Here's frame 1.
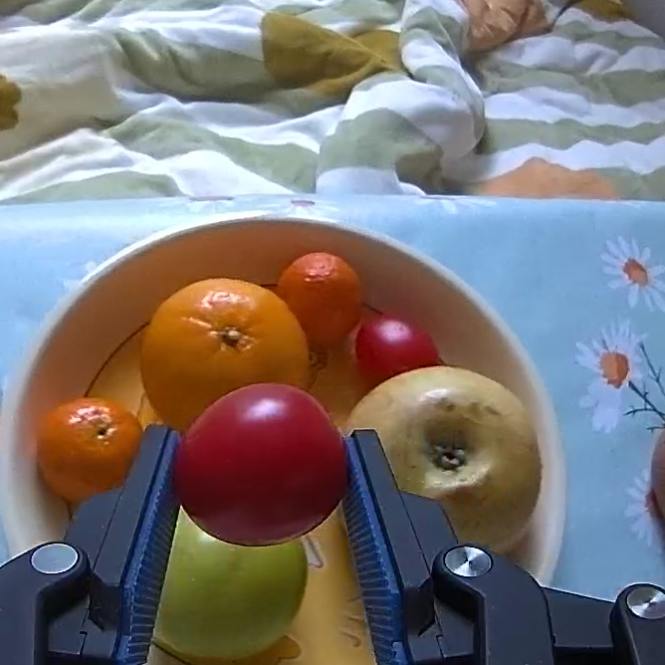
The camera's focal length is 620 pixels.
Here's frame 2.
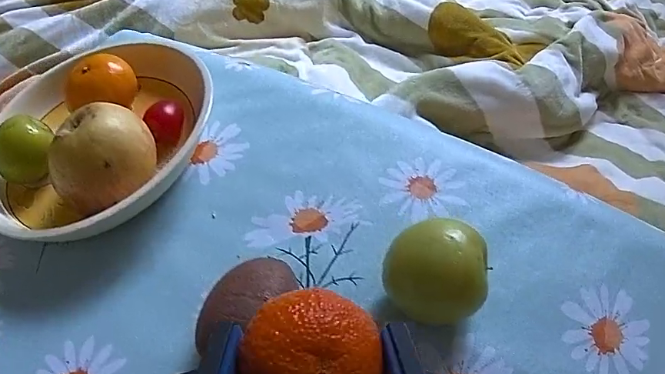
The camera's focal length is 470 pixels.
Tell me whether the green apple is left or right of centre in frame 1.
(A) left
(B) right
(A)

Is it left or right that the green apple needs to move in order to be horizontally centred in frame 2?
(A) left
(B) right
(A)

